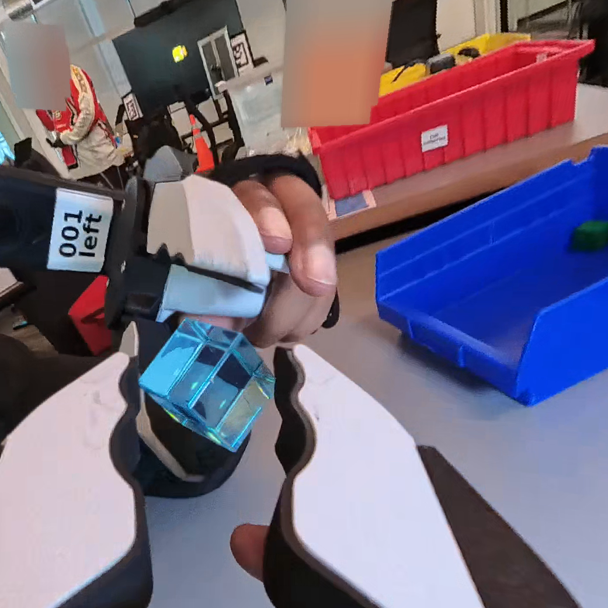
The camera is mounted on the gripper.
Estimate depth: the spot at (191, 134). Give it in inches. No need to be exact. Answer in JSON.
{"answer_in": 201}
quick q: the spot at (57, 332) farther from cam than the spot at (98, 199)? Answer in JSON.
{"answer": true}
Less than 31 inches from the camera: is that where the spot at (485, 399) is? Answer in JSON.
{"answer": true}
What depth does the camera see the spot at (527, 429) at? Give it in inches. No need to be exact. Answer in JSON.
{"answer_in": 16}
